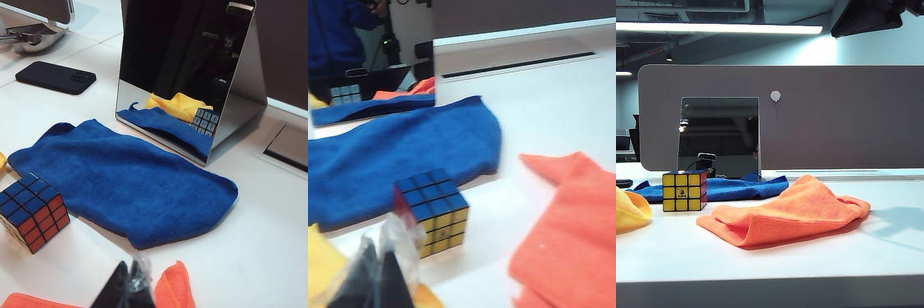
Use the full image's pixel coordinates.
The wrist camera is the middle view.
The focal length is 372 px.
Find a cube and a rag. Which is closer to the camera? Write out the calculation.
Cube: at (432, 212), depth: about 34.9 cm
Rag: at (392, 155), depth: about 49.0 cm
Compare the depths: 34.9 < 49.0
Closer: cube
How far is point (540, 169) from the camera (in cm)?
47.5
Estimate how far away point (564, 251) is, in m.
0.381
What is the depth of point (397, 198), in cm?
38.2
